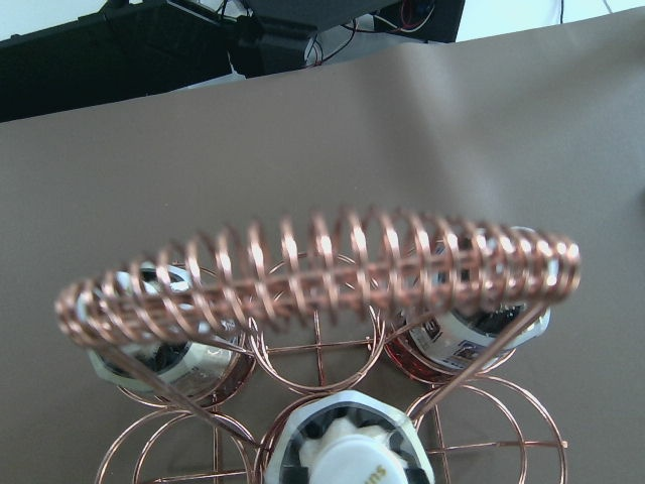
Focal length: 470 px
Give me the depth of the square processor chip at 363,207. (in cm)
Not visible

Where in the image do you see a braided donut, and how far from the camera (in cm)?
No braided donut in view

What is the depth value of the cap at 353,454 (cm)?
15.8 centimetres

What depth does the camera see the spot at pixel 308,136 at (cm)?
45.9 centimetres

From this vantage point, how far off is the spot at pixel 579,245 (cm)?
41.9 centimetres

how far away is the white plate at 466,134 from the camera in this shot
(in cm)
Not in the image

